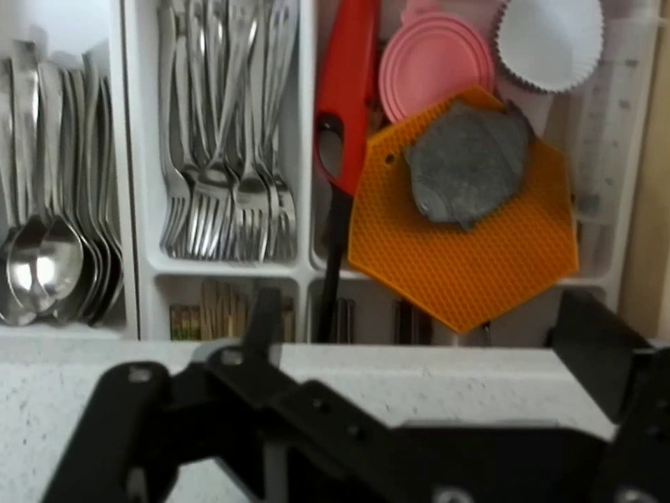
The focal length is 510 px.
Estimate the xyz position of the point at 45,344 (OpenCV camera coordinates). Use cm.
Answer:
(-16.7, 5.4, 29.1)

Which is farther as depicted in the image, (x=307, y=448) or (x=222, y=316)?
(x=222, y=316)

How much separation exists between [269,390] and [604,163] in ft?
1.164

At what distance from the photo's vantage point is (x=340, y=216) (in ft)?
1.247

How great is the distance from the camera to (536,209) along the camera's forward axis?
0.391 m

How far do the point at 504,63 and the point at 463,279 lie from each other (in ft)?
0.511

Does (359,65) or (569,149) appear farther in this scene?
(569,149)

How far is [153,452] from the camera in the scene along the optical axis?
91 millimetres

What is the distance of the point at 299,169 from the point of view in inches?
14.89

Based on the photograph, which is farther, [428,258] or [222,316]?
[222,316]

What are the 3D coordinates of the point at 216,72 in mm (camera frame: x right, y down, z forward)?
(-88, -133, 379)

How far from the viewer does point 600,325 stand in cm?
13.7

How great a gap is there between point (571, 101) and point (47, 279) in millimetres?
420

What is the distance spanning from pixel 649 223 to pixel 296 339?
0.896 feet

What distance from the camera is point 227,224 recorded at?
0.391 metres

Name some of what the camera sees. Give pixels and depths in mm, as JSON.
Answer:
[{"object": "orange mat", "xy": [463, 268], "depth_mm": 384}]

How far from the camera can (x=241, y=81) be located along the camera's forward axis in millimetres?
380

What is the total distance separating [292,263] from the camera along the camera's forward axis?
1.269 ft
